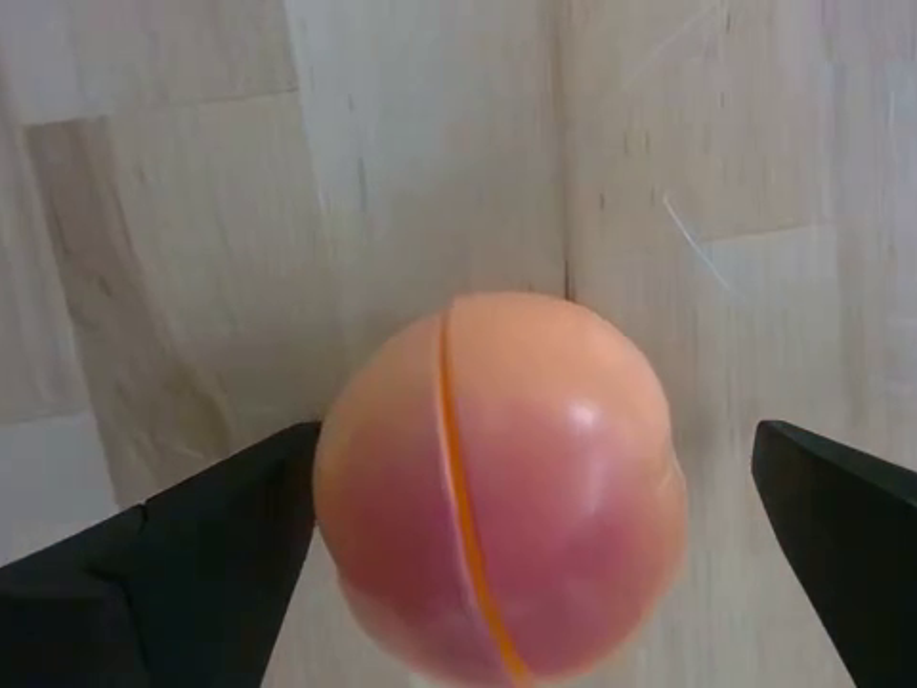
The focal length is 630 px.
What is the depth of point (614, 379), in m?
0.086
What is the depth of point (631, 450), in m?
0.083
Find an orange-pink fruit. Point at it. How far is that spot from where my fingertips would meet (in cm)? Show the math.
Where the fingertips would meet: at (559, 450), depth ≈ 10.9 cm
Orange-pink fruit: at (503, 495), depth ≈ 7.7 cm
Ahead = object depth - fingertip depth = 7.7 - 10.9 = -3.2 cm
Right of the fingertips ≈ -1.0 cm
Down from the fingertips ≈ 0.0 cm
Total distance = sqrt(ahead^2 + right^2 + down^2) = sqrt((-3.2)^2 + (-1.0)^2 + 0.0^2) = 3.4 cm
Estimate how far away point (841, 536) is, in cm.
8.6
